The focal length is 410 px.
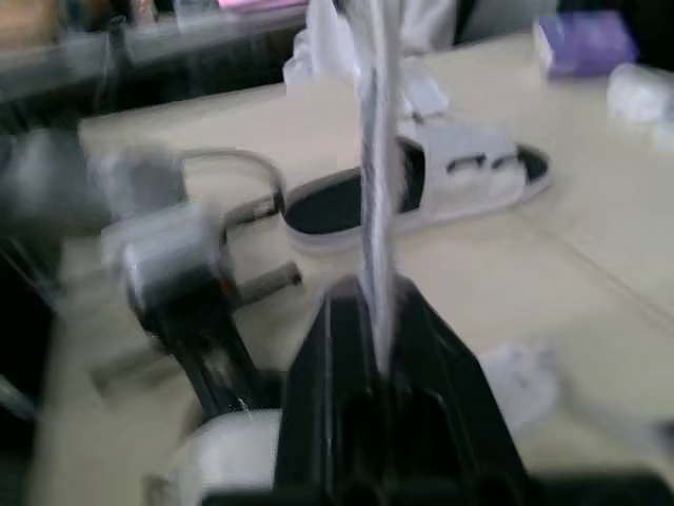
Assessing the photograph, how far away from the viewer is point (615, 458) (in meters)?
0.189

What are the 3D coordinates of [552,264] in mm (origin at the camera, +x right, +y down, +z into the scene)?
(150, 5, 280)

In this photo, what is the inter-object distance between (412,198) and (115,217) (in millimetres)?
208

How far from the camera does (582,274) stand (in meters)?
0.269

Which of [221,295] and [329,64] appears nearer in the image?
[221,295]

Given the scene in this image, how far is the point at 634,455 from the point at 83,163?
34.0cm

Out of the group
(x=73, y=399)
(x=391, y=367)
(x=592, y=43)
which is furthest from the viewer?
(x=592, y=43)

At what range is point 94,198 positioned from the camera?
0.242 metres

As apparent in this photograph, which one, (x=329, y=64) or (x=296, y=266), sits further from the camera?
(x=329, y=64)

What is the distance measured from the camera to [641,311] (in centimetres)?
24.3

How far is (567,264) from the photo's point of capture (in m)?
0.278

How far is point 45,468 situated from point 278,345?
147mm

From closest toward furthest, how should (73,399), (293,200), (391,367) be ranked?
1. (391,367)
2. (73,399)
3. (293,200)

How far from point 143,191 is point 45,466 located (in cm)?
16.7

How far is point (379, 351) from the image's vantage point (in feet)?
0.224

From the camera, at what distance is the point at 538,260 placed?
0.284 m

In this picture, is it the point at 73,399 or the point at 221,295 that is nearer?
the point at 221,295

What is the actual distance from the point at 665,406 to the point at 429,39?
0.649m

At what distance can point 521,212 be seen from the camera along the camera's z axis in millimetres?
321

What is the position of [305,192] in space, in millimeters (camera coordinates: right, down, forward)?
(-27, -55, 349)

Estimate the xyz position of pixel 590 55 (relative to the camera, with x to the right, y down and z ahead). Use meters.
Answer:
(0.290, -0.230, 0.456)

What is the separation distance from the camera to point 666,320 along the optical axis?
23.6 cm

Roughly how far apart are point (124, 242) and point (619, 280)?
11.47 inches
